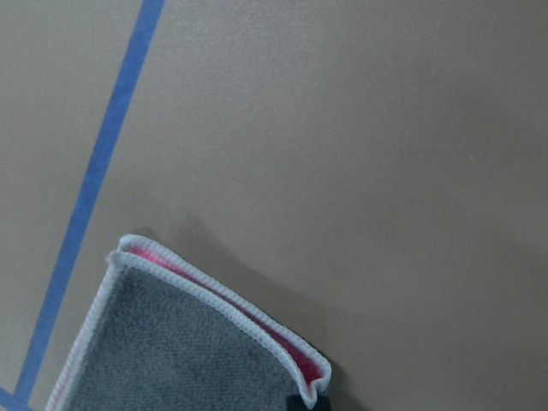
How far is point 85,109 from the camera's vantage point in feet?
0.61

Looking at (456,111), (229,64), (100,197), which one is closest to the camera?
(456,111)

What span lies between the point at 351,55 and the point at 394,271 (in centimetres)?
8.5

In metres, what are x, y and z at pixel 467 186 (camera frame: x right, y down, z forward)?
(0.071, -0.007, 0.146)

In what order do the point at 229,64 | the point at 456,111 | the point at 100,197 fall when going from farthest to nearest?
the point at 100,197 > the point at 229,64 > the point at 456,111

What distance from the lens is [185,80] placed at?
0.17m

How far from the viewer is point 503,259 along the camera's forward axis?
14.5 centimetres

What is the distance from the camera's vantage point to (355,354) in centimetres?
16.3

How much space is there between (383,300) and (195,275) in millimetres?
81

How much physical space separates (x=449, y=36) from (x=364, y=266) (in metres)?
0.09

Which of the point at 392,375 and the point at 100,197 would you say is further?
the point at 100,197

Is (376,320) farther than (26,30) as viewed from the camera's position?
No

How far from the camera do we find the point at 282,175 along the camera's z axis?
6.44 inches

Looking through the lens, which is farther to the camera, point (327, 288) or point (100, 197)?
point (100, 197)

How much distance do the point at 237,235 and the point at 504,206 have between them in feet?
0.34

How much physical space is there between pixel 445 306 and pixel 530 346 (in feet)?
0.11

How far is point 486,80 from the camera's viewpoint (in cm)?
14.0

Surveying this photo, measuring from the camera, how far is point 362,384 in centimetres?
16.4

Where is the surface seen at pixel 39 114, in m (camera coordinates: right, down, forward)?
(-0.114, -0.044, 0.192)

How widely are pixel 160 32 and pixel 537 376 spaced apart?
0.20 meters

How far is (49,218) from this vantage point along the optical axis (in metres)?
0.20

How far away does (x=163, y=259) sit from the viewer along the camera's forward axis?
7.03 inches

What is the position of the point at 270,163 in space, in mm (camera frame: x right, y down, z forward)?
(-2, -17, 164)
